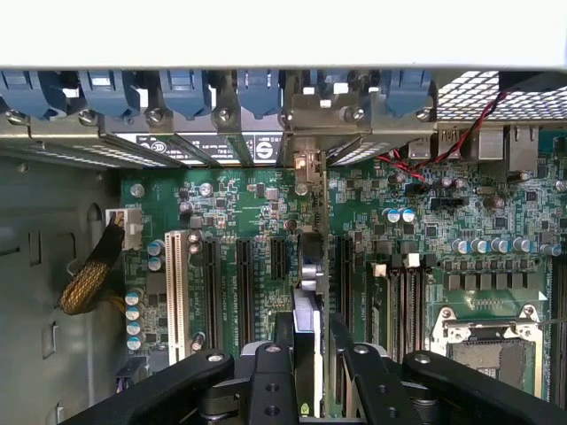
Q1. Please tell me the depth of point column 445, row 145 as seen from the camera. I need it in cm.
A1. 20.3cm, roughly.

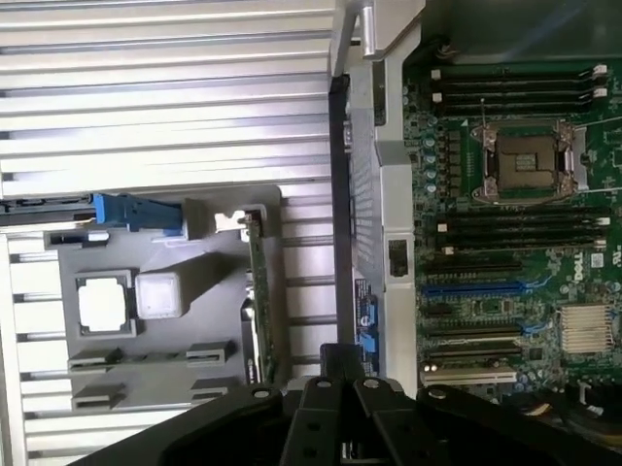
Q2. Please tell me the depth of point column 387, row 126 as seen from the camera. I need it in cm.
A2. 21.6cm, roughly.

